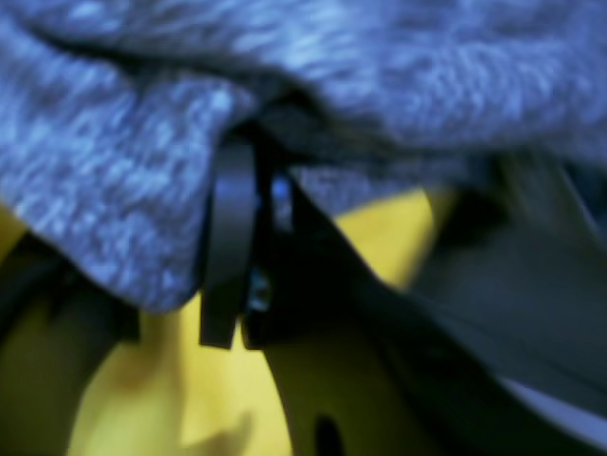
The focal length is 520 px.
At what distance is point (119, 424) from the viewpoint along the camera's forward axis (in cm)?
12.4

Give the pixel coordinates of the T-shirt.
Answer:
(266, 3)

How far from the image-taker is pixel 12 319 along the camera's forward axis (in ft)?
0.206

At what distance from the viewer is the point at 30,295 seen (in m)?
0.068

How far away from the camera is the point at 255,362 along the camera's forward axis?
0.513ft

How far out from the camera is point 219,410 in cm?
15.1
